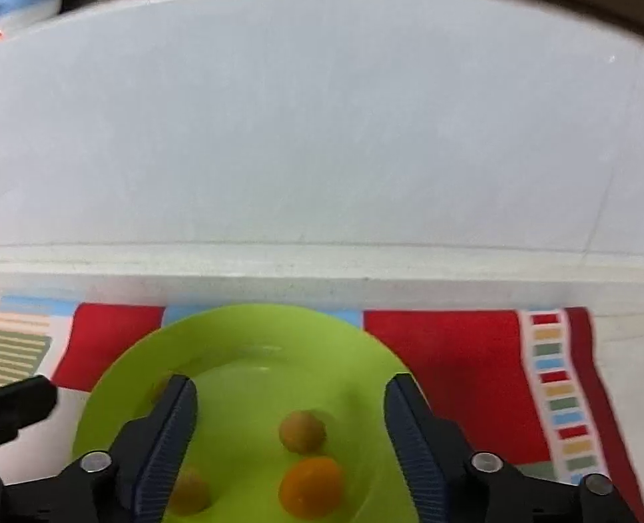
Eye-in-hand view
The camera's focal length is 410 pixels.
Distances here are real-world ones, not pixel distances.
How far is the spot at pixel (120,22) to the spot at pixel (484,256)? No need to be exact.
0.31 m
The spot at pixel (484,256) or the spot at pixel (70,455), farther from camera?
the spot at pixel (484,256)
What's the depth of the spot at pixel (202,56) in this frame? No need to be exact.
0.22 m
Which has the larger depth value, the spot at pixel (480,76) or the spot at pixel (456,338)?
the spot at pixel (456,338)
